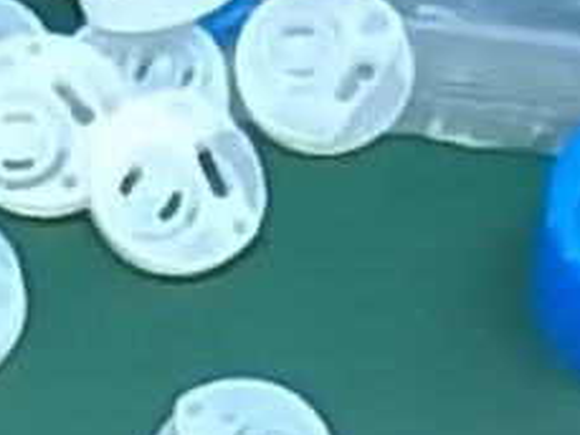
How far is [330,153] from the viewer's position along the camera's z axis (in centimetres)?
29.5

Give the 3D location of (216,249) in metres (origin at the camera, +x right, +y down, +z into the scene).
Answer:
(-0.011, 0.005, 0.285)

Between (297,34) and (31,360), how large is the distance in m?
0.06

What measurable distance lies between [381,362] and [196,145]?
0.04 metres

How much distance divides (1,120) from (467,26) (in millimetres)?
71

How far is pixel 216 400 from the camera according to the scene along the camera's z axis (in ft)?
0.89

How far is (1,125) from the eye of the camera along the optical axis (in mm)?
289

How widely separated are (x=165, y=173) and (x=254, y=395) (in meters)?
0.04

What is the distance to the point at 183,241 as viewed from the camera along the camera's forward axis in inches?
11.19

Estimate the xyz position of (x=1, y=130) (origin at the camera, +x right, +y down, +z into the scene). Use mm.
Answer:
(-42, -13, 289)

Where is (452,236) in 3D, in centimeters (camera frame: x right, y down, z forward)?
(2.4, 0.3, 29.1)

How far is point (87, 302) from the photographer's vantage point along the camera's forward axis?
0.28m

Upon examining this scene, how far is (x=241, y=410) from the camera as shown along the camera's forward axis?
27.2 cm

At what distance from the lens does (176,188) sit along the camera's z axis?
11.24 inches

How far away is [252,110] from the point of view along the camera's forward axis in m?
0.29

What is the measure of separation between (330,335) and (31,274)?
4.4cm

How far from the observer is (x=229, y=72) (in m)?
0.30
